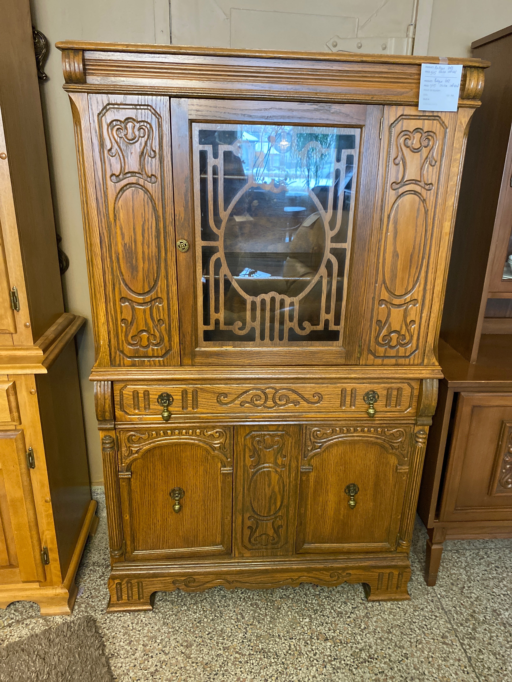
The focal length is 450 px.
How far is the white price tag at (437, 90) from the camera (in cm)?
124.2
